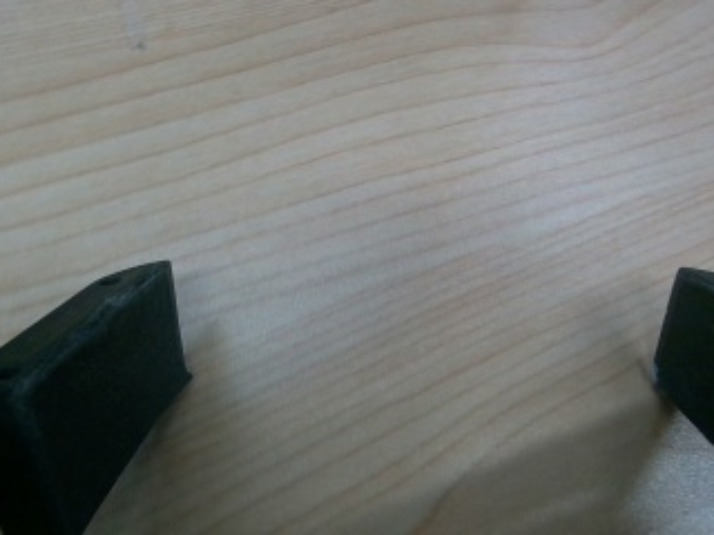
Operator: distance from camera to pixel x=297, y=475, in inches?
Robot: 3.7 in.
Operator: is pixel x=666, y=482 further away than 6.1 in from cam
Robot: No.
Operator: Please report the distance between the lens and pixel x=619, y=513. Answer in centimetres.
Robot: 8.9 cm.
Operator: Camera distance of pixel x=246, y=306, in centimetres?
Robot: 10.7 cm.
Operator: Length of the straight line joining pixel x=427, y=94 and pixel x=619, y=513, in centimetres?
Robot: 10.6 cm.
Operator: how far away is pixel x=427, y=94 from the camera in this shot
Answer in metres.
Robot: 0.130 m.
